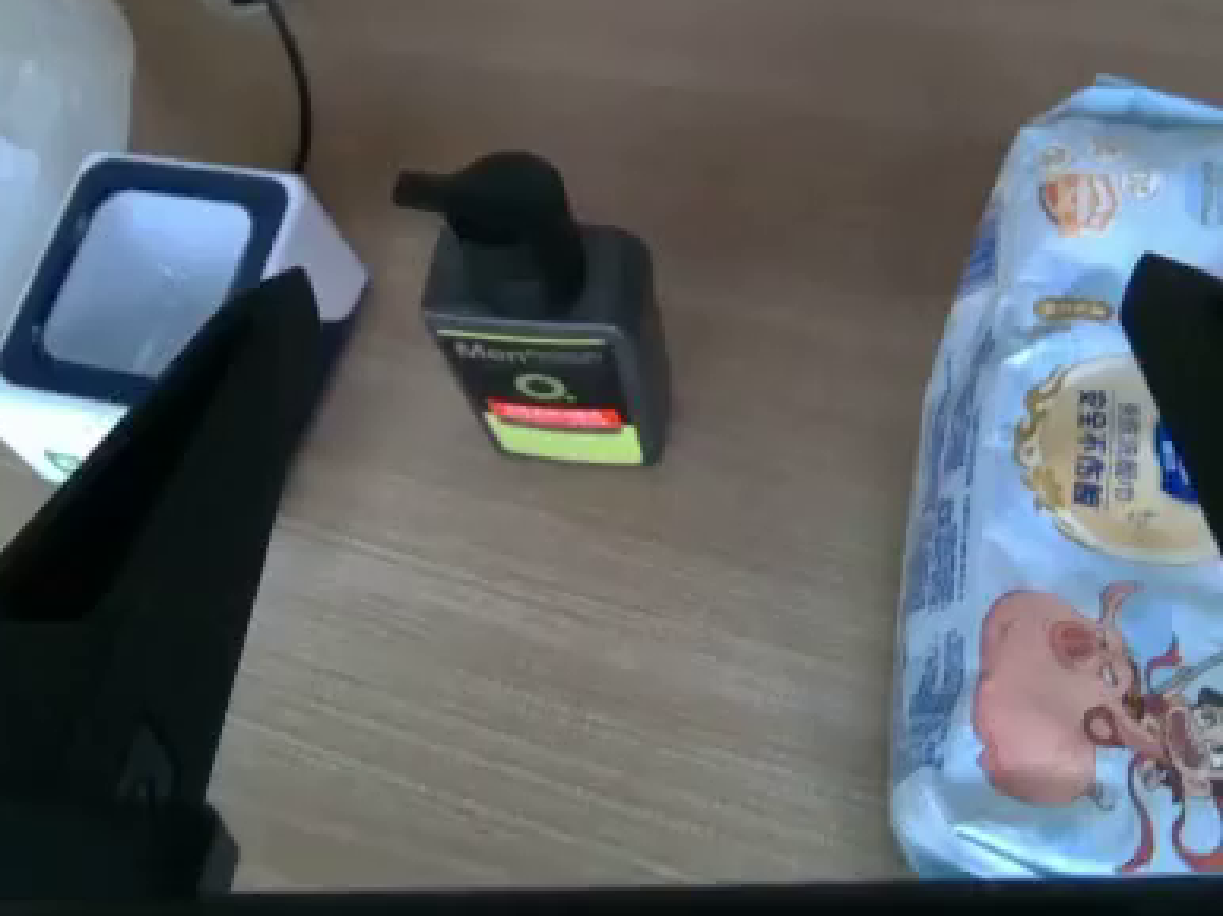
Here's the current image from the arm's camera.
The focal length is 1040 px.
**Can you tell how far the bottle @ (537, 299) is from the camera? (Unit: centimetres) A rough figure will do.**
Around 30 cm.

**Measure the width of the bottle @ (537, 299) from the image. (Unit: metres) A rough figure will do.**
Around 0.07 m.

